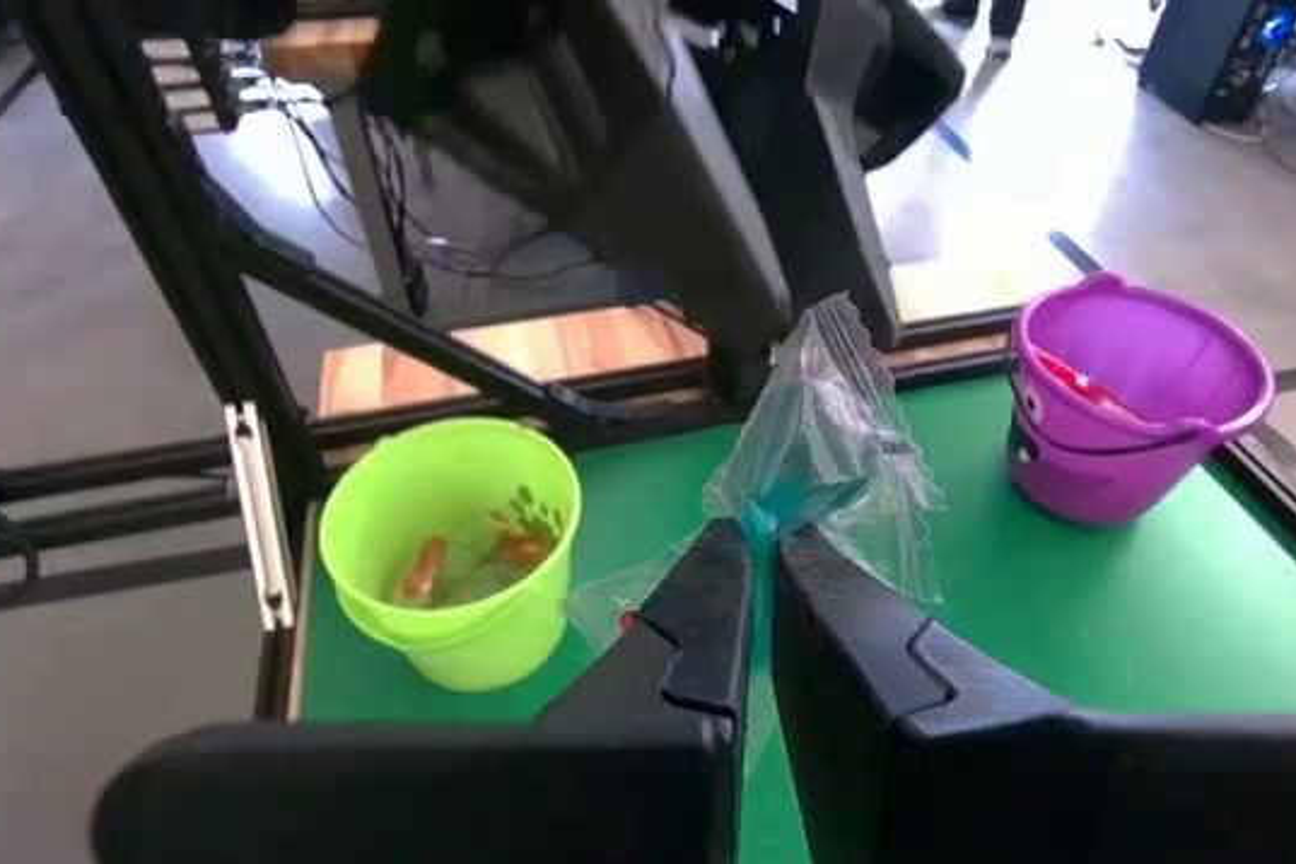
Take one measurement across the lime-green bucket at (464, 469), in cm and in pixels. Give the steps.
Real span ~ 14.2 cm
Edges: (319, 533), (568, 566)
Apparent span = sqrt((568 - 319)**2 + (566 - 533)**2) = 251 px
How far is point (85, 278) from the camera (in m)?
2.273
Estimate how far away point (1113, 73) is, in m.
3.573
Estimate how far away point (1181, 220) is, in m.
2.614
